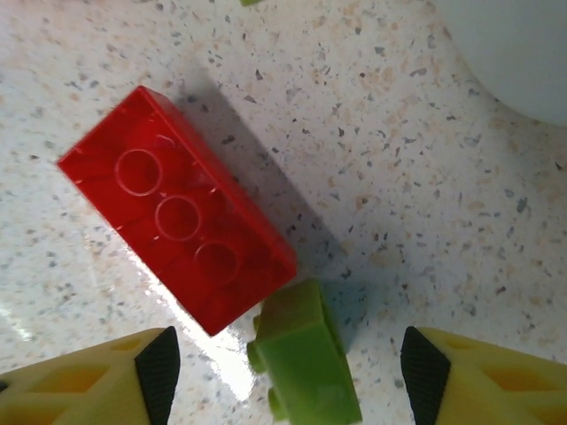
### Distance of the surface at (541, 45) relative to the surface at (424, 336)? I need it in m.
0.090

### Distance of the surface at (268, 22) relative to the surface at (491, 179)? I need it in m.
0.085

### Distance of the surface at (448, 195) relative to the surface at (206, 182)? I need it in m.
0.076

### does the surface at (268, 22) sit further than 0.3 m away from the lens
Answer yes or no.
No.

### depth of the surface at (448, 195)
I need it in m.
0.111

